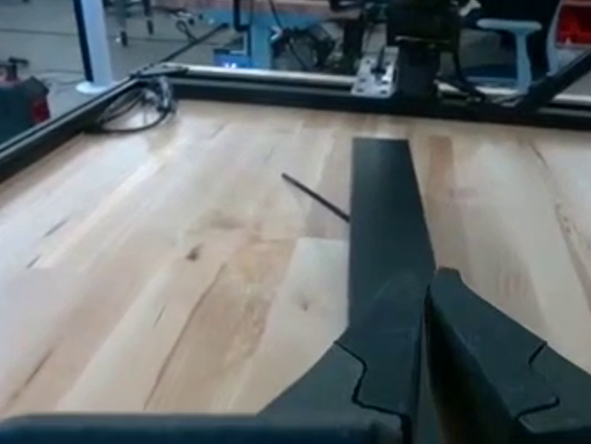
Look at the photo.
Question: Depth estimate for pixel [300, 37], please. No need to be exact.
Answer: 2.46 m

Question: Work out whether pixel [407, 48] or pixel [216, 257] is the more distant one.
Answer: Pixel [407, 48]

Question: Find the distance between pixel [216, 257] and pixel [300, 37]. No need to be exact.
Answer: 2.19 m

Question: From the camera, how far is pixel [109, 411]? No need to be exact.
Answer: 0.31 m

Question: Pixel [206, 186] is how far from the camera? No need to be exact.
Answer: 0.54 m

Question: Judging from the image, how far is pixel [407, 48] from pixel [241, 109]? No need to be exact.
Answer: 0.23 m

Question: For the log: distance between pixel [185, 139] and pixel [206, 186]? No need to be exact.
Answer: 0.13 m

